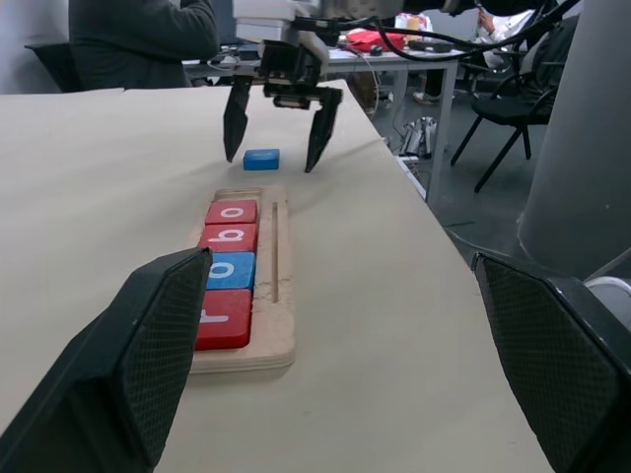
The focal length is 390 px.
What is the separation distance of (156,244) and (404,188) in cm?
21.4

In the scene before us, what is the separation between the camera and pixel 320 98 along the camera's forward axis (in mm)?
348

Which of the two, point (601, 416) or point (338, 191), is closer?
point (601, 416)

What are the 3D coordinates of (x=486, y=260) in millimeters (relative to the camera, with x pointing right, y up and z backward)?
(43, -5, -97)

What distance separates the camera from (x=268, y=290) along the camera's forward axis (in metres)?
0.211

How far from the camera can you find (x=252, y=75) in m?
0.338

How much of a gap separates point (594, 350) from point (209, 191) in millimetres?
321

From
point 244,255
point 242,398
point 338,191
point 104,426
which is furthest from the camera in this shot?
point 338,191

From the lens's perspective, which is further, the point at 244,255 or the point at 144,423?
the point at 244,255

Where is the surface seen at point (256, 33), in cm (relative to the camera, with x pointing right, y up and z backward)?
(-4.6, 16.4, -30.3)

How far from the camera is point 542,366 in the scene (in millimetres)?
71

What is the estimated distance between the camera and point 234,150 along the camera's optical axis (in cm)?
36.7

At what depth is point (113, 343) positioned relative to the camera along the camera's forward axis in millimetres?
60

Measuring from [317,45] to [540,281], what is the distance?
0.298 metres

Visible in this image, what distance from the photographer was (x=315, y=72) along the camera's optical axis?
32.8cm

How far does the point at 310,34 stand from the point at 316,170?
122 millimetres

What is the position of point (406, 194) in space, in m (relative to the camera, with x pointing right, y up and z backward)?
(0.080, 0.040, -0.339)

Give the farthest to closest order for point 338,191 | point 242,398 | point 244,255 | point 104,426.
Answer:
point 338,191, point 244,255, point 242,398, point 104,426

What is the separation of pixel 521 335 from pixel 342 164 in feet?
1.091

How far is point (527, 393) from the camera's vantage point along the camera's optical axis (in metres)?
0.076

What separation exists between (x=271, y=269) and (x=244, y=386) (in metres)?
0.075

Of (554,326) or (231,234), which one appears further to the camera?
(231,234)

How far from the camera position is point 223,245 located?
0.790 feet
